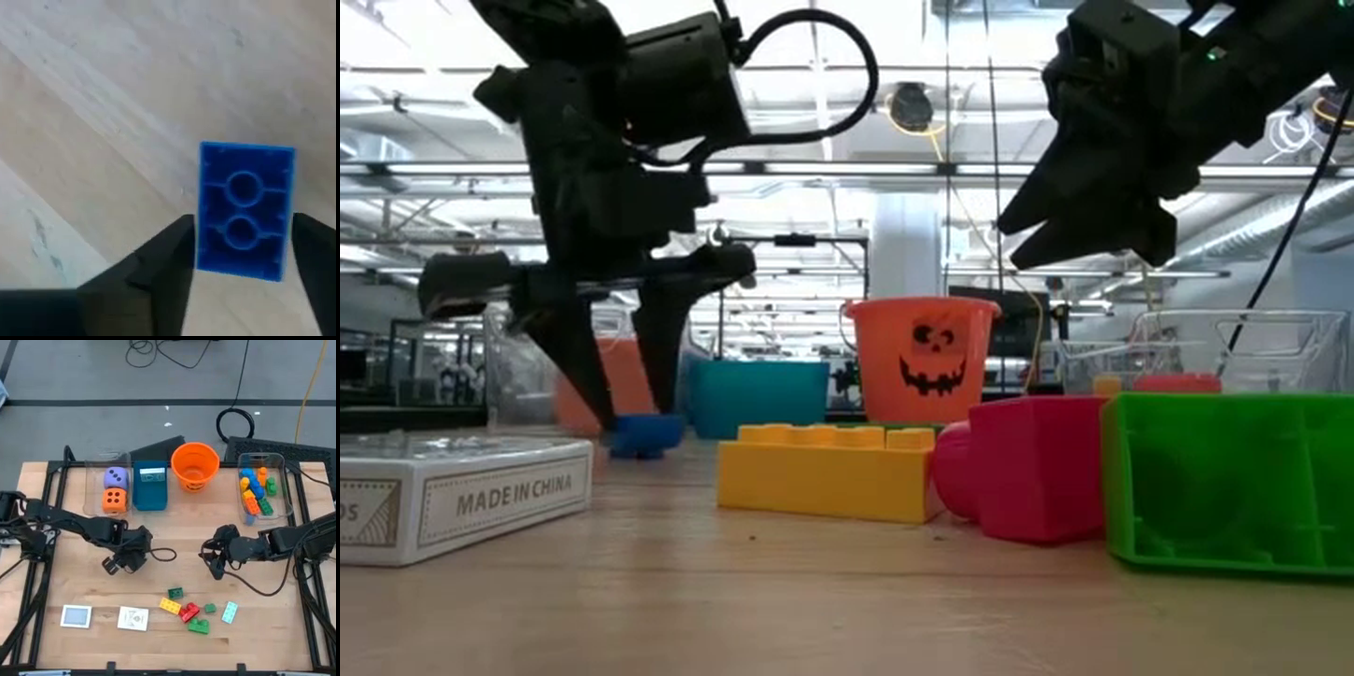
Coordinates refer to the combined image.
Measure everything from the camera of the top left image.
Estimate depth: the blue brick located at <244, 209>.
(1) 4.0 inches (2) 13.3 inches (3) 2.2 inches (4) 7.3 inches
1
I need the length of the blue brick located at <244, 209>.
(1) 1.2 inches (2) 1.7 inches
2
Hey, how wide's the blue brick located at <244, 209>?
(1) 1.2 inches (2) 0.6 inches
1
